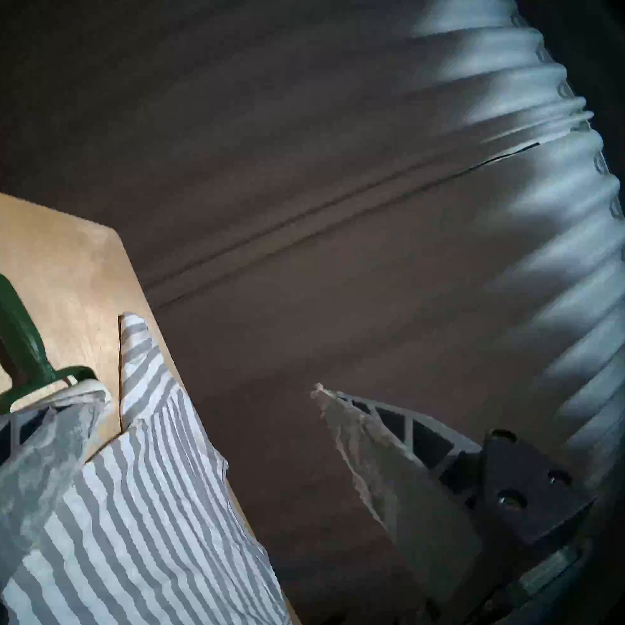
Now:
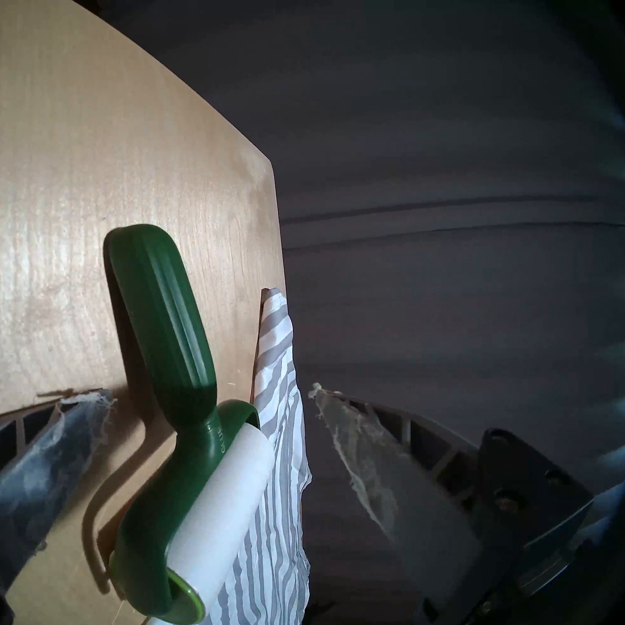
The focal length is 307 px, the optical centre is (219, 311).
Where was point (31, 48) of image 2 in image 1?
out of view
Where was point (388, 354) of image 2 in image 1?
[291, 356]
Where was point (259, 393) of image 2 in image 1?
[125, 381]
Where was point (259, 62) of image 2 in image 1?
[115, 154]
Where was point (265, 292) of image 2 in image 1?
[121, 315]
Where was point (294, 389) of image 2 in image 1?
[177, 387]
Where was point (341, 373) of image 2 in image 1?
[261, 386]
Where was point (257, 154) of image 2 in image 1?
[97, 227]
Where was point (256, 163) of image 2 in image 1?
[96, 233]
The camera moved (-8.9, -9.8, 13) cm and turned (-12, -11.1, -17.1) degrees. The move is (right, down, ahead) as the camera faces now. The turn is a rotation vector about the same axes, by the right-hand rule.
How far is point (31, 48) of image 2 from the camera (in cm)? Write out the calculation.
Match in image 1: out of view, so can't triangulate
Depth ≈ 8.8 cm
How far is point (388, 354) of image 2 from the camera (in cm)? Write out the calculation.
Match in image 1: (291, 356)
Lens distortion: too large to triangulate
Depth ≈ 95.3 cm
